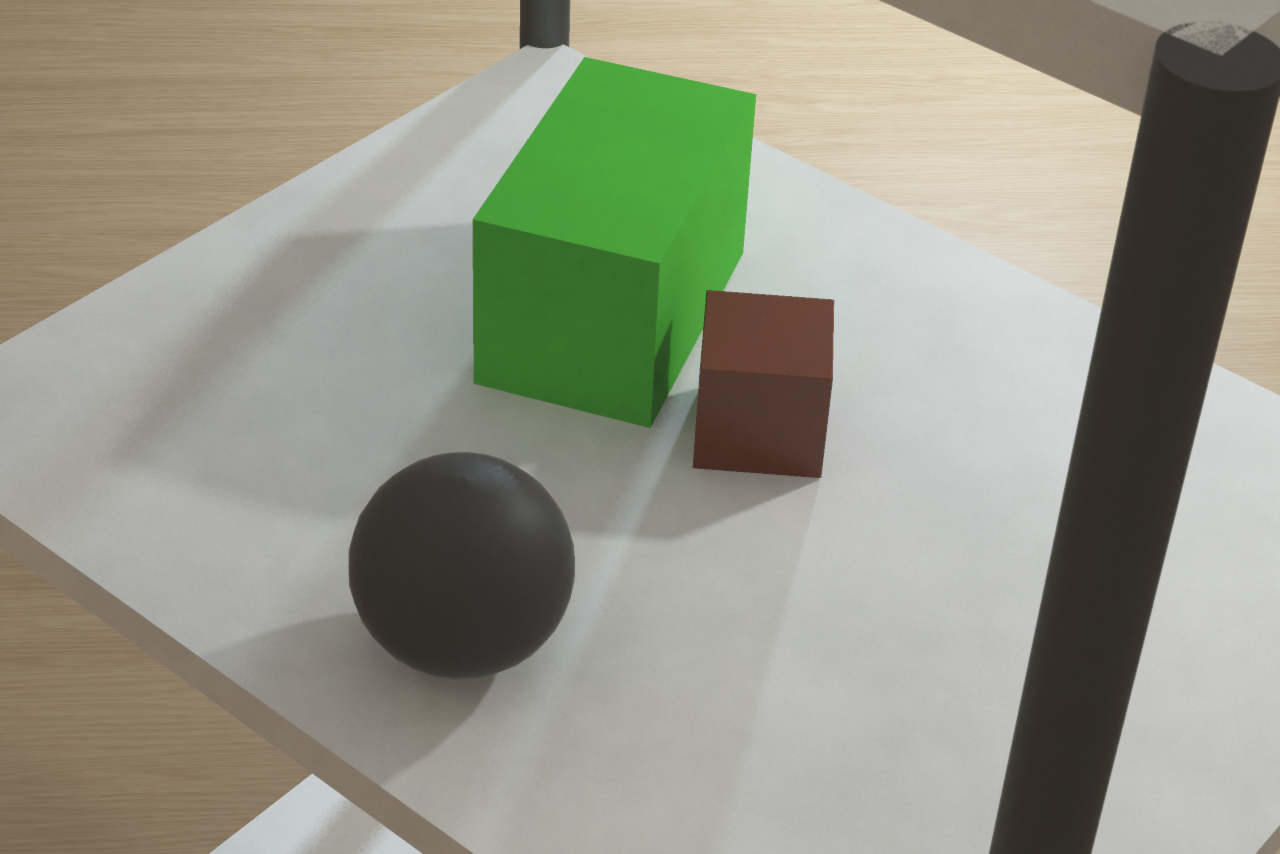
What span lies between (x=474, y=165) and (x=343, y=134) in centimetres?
54.9

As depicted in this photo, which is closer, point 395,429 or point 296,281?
point 395,429

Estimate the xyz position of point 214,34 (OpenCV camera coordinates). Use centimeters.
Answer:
(-24.6, -22.7, 139.5)

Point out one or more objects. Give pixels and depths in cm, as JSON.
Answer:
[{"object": "block", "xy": [764, 384], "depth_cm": 65.8}]

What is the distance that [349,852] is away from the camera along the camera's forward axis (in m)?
0.93

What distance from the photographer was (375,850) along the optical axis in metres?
0.93

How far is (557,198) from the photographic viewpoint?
67.5 centimetres

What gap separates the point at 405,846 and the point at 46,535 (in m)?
0.32

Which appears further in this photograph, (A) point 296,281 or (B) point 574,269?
(A) point 296,281

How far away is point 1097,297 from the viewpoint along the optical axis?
1237mm

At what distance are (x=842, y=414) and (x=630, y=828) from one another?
0.17m

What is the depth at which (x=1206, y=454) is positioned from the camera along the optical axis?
0.69m

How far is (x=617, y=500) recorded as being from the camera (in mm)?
668

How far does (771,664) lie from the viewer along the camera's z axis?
2.043 feet

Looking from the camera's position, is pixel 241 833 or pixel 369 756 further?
pixel 241 833

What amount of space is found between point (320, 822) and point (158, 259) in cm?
28.2

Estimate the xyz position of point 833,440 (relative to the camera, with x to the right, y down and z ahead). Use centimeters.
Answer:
(5.5, 0.4, 69.1)

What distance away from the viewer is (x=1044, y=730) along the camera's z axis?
0.40 metres
